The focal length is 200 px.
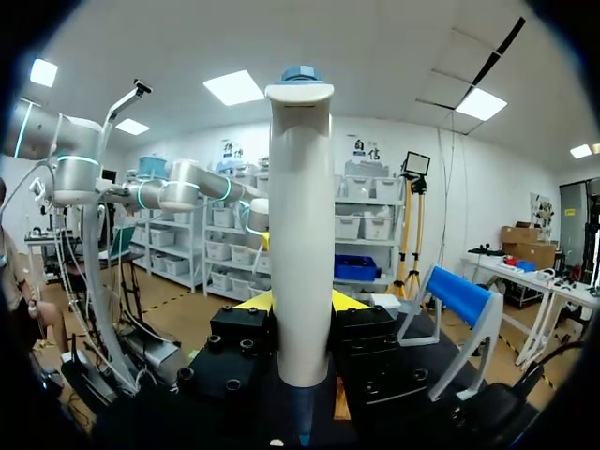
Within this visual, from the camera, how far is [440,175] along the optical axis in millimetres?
2280

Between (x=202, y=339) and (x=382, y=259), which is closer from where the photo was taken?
(x=202, y=339)

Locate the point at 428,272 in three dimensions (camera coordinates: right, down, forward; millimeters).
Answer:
(353, 151, 465)

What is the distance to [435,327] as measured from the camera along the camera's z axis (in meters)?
0.455

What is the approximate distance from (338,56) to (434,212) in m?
2.240

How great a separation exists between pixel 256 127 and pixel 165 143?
2.200m

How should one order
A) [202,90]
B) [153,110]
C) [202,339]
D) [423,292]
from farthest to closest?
1. [153,110]
2. [202,90]
3. [202,339]
4. [423,292]

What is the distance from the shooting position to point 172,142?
3.134 m

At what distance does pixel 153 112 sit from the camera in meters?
2.074

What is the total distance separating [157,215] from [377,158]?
3.477 m

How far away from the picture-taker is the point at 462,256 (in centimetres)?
189.7

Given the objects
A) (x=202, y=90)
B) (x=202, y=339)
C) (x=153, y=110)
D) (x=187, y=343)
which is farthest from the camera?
(x=153, y=110)

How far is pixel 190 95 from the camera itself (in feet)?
6.285

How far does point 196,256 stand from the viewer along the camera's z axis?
261.8 centimetres

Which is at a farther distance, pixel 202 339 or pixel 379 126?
pixel 379 126

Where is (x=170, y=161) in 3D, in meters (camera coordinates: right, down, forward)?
(-2.577, -1.098, 3.062)

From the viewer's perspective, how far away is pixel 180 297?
6.823 ft

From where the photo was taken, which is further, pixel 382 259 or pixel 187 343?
pixel 382 259

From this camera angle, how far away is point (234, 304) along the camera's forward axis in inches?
87.47

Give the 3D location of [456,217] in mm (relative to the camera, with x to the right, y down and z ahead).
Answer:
(2186, -25, 2234)

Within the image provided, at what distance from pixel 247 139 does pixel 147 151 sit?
2.791m

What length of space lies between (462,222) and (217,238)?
368.8 cm

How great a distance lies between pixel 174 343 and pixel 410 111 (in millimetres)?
3645
